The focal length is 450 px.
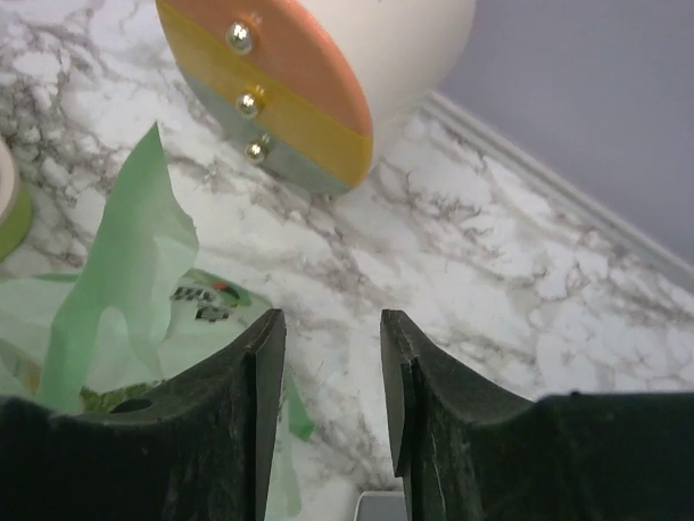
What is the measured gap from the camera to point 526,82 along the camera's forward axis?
488 mm

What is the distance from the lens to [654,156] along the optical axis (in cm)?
46.0

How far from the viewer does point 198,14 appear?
34.6 cm

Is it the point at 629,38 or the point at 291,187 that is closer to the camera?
the point at 629,38

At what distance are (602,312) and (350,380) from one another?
0.983 ft

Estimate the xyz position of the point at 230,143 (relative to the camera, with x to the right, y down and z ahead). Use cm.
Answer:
(-13.7, -13.7, 52.8)

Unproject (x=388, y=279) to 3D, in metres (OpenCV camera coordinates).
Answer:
(0.046, 0.021, 0.495)

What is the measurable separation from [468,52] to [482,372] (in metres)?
0.36

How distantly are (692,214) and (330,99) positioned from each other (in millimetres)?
432

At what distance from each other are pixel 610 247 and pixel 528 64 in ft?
0.78

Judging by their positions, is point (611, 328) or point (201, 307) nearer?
point (201, 307)

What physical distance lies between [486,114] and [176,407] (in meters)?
0.57

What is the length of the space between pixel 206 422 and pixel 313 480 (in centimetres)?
40.8

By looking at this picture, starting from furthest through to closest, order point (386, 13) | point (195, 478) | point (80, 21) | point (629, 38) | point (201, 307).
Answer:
point (80, 21) → point (629, 38) → point (386, 13) → point (201, 307) → point (195, 478)

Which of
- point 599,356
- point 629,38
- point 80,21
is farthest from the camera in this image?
point 80,21

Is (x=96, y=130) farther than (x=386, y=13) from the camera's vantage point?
Yes

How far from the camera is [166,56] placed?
0.56 meters

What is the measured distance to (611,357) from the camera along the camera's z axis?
1.609 feet

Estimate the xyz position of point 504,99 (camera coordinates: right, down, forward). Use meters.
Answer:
(0.186, -0.190, 0.524)

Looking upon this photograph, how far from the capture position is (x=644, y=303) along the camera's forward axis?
514 millimetres

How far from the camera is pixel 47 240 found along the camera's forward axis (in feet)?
1.56

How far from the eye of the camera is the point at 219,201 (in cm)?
50.5

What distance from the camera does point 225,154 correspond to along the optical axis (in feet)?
1.72
